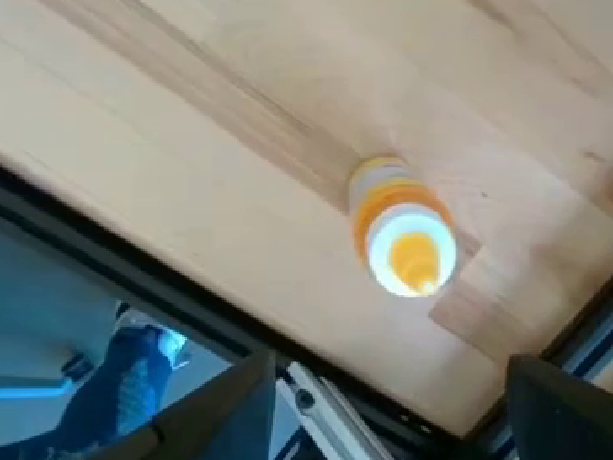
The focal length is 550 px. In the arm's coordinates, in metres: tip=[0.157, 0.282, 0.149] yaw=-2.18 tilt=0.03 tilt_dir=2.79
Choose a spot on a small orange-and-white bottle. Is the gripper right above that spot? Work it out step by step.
Small orange-and-white bottle: at (401, 230)
Spot straight below the gripper: (376, 260)
Offset right in the image ≈ 0.007 m
Offset up in the image ≈ 0.010 m
Image right, in the arm's axes = (cos(yaw), sin(yaw)) = (cos(-2.18), sin(-2.18)) = (-0.572, -0.820)
Image up, in the arm's axes = (-sin(yaw), cos(yaw)) = (0.820, -0.572)
Move = offset right × image right + offset up × image up = 0.007 × (-0.572, -0.820) + 0.010 × (0.820, -0.572) = (0.004, -0.011) m
Goal = tip + move = (0.157, 0.282) + (0.004, -0.011) = (0.161, 0.271) m
Length of the move = √(0.004² + (-0.011)²) = 0.012 m
Lined up (within 0.02 m)? 0.012 < 0.02, so yes
